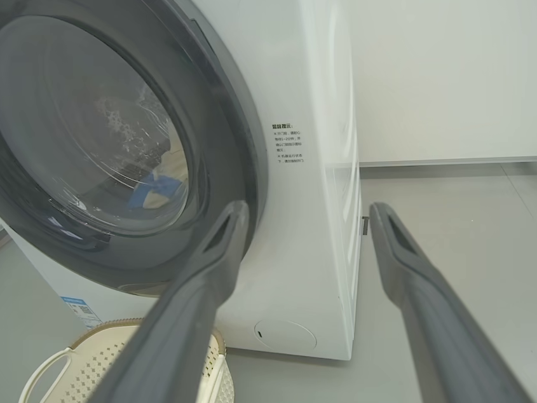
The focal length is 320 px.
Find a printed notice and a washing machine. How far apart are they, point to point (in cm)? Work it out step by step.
Printed notice: pixel (286, 133), depth: about 30.7 cm
Washing machine: pixel (117, 146), depth: about 41.1 cm
Offset in the image plane: about 22.4 cm
Depth offset = 41.1 - 30.7 = 10.4 cm
Straight-line distance = sqrt(offset in the image plane^2 + depth offset^2) = sqrt(22.4^2 + 10.4^2) = 24.7 cm
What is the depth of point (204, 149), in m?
0.319
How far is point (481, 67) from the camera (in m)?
0.761
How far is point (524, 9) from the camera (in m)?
0.686
